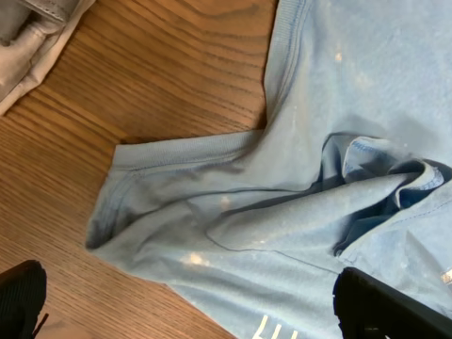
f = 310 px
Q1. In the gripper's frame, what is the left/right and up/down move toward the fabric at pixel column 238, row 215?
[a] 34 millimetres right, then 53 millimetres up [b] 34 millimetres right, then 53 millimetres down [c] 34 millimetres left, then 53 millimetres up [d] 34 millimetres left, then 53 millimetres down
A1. b

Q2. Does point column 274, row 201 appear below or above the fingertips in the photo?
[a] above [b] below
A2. a

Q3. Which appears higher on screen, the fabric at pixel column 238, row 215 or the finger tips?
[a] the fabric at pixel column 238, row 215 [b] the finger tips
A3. a

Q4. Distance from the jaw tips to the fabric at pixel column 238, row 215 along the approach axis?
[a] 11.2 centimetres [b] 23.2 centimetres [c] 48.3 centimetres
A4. a

